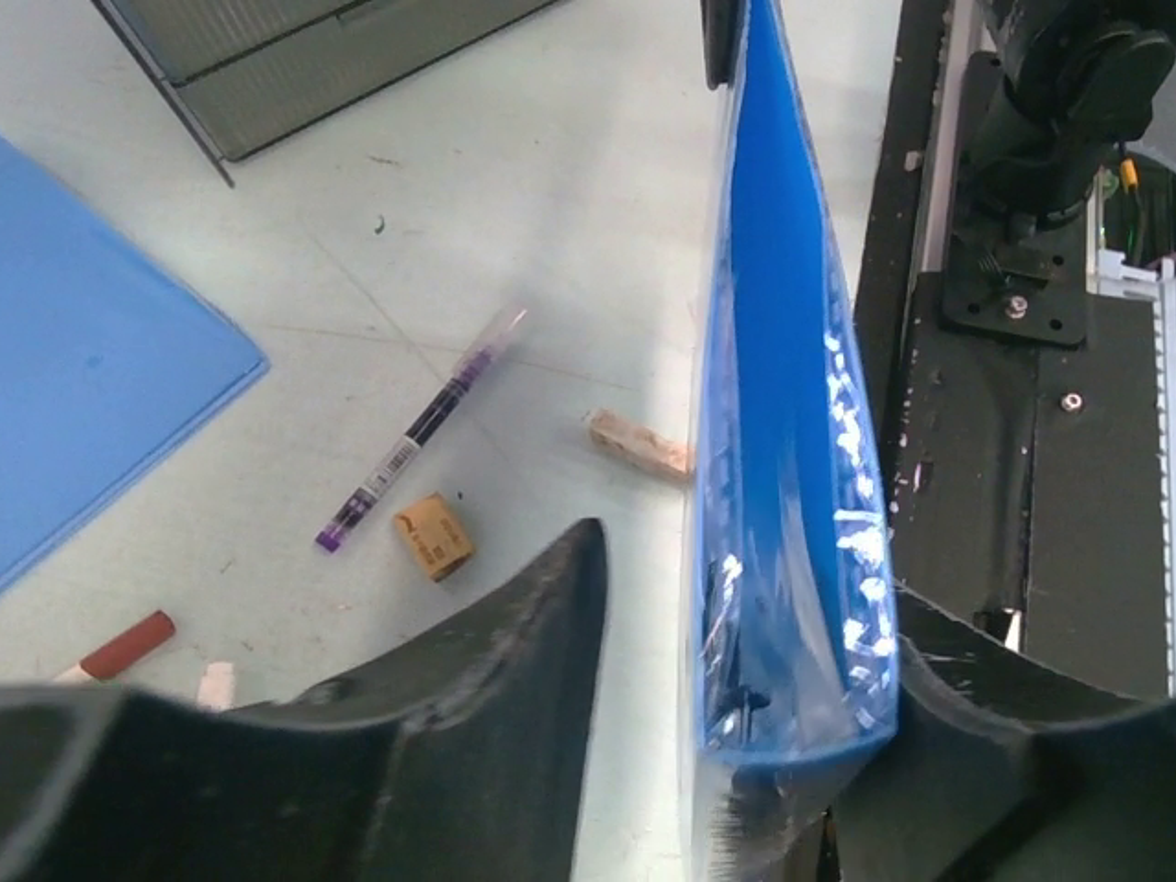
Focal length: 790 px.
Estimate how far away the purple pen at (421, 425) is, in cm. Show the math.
Actual size ~ 14.2 cm
Edges: (321, 547), (518, 309)
Size in pixels = sqrt((518 - 321)**2 + (547 - 309)**2) = 309 px
Distance = focal length * actual size / size in pixels = 790 * 14.2 / 309 = 36.3 cm
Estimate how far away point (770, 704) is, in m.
0.08
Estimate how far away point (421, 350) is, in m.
0.38
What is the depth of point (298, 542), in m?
0.34
